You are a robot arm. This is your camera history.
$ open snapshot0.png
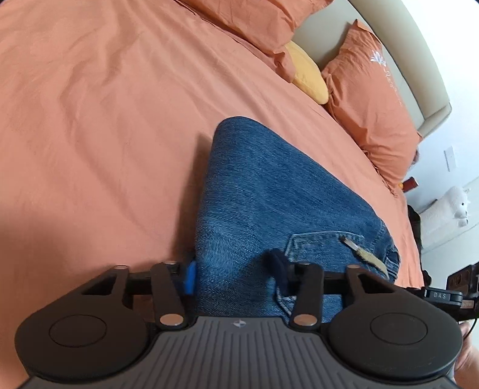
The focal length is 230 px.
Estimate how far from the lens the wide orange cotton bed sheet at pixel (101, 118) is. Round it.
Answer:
14 centimeters.
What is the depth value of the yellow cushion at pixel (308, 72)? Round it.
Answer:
53 centimeters.
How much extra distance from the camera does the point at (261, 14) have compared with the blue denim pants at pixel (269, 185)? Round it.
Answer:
23 centimeters.
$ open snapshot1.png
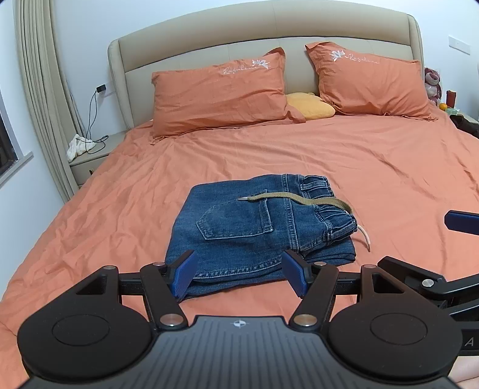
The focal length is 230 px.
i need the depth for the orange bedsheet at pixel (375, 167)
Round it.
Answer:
55 centimeters.
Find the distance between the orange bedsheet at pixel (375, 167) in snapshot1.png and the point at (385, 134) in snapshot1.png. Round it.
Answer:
25 centimeters.
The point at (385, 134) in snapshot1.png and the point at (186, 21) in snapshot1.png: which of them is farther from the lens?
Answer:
The point at (186, 21) in snapshot1.png.
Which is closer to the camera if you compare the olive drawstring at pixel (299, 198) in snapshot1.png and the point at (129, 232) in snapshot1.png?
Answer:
The olive drawstring at pixel (299, 198) in snapshot1.png.
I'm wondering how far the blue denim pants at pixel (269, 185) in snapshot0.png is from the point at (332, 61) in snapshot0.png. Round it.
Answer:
69 centimeters.
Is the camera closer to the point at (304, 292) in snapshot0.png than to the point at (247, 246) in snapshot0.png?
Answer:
Yes.
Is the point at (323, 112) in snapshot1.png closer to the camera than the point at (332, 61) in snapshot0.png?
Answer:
No.
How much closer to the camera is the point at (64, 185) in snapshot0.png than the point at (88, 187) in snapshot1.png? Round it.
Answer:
59 centimeters.
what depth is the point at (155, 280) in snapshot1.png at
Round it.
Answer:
8 centimeters.
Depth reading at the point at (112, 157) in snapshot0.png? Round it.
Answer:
13 centimeters.
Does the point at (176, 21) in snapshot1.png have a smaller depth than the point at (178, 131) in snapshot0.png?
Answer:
No.
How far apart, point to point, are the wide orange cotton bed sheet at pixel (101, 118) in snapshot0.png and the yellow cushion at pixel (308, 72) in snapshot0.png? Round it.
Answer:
56 centimeters.
